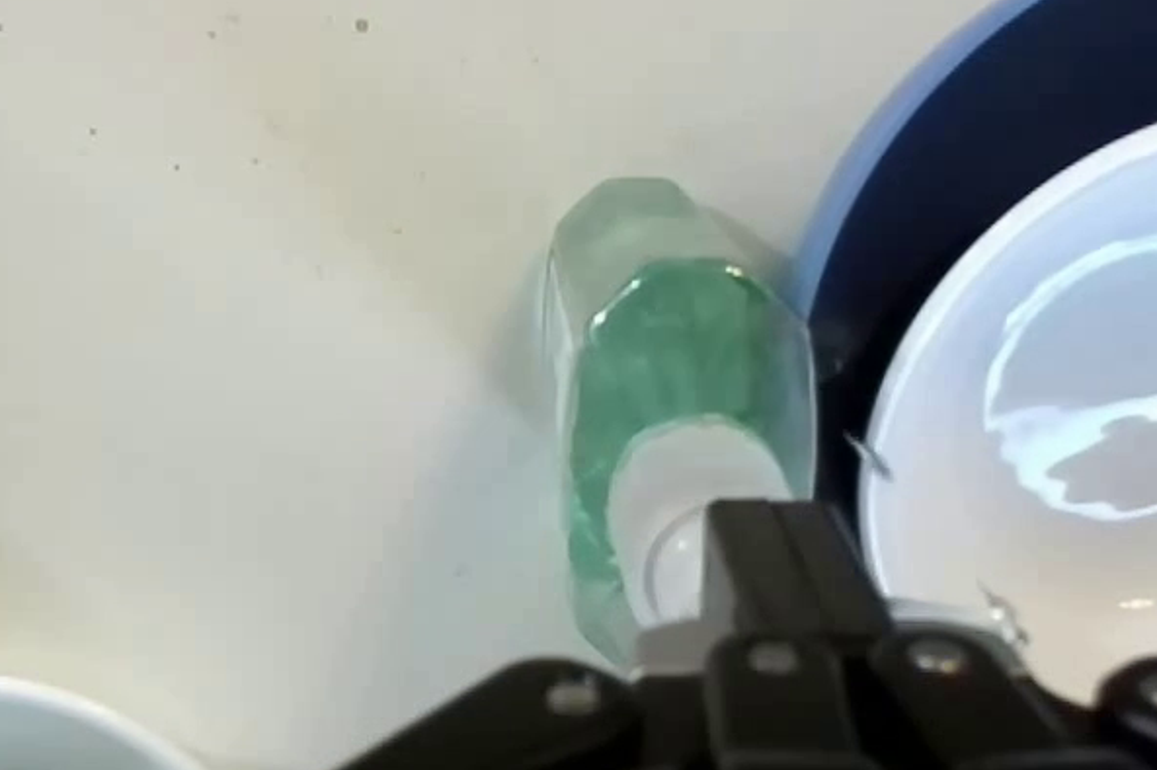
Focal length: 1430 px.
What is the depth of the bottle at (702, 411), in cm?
23.4
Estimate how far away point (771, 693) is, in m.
0.12
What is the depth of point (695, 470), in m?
0.21
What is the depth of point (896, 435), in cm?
26.8
